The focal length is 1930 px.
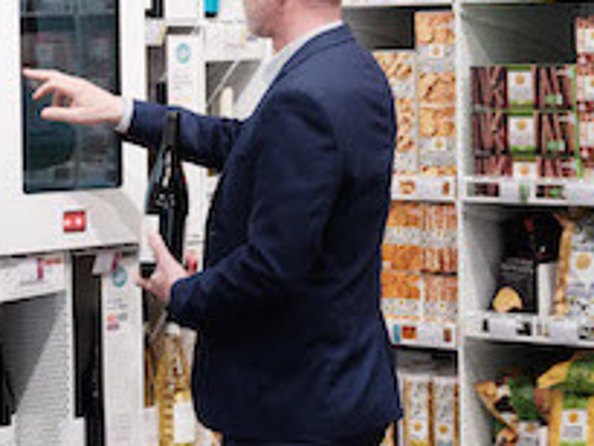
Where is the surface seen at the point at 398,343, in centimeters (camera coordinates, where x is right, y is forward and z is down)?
(29, 542, 34)

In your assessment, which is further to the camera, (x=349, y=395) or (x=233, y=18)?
(x=233, y=18)

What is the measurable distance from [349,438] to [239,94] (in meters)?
1.43

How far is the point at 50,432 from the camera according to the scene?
15.4 ft

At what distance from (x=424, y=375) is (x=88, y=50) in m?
1.41

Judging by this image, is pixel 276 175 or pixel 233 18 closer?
pixel 276 175

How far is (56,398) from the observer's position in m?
4.68

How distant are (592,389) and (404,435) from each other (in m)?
0.61

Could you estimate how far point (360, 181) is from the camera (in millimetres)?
4143

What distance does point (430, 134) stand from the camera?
537 cm

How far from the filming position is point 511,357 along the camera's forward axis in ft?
17.9

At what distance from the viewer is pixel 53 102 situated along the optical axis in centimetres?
461

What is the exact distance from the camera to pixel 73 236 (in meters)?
4.63

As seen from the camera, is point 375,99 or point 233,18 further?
point 233,18

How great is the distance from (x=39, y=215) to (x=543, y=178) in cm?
138

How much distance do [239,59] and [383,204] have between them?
1.11 m

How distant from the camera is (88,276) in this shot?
193 inches

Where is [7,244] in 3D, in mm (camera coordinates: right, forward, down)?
(-673, 4459, 50)

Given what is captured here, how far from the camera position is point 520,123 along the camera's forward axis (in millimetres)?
5183

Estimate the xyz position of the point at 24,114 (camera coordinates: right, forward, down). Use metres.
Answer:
(-0.64, 4.52, -0.25)

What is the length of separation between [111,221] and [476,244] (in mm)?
1114
